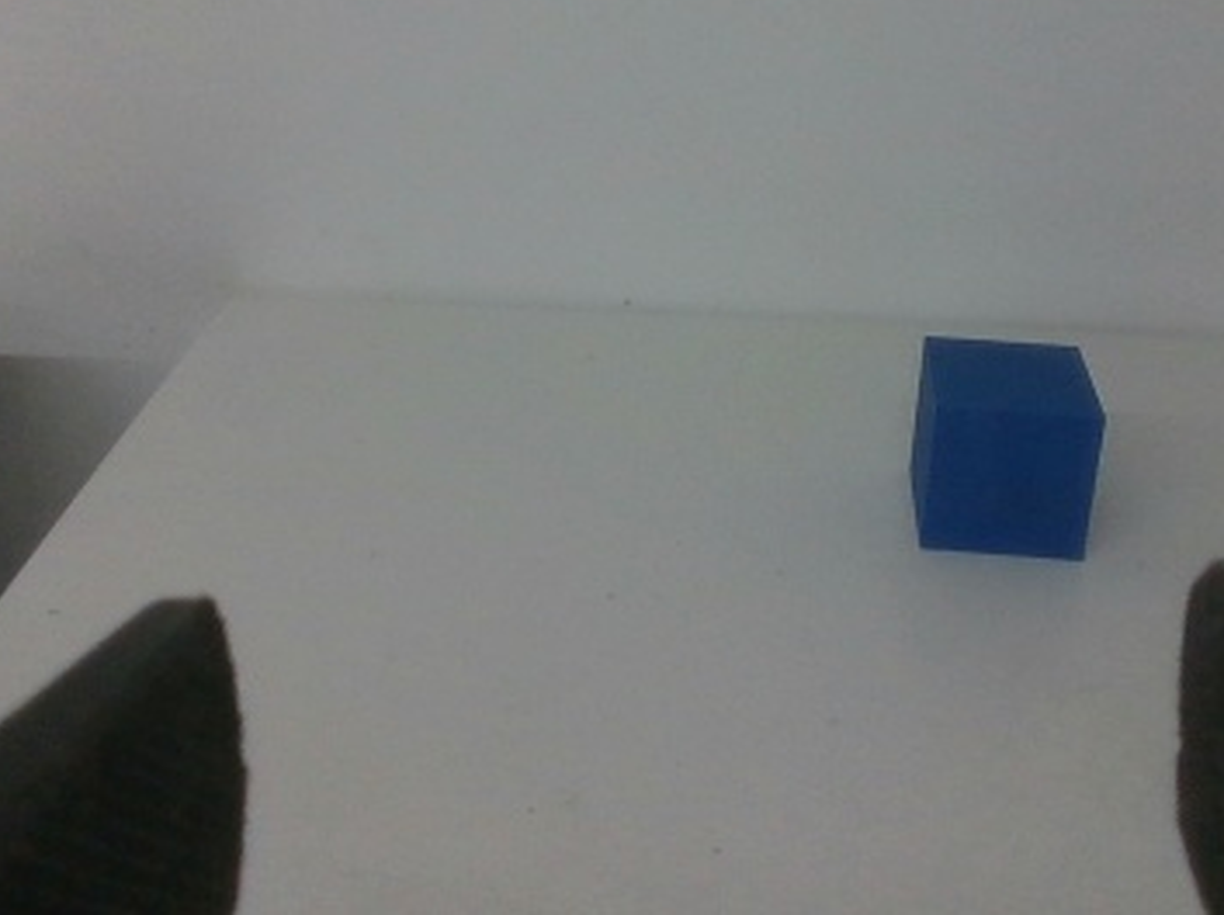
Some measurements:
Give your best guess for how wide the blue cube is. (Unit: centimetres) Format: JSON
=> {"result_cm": 5.4}
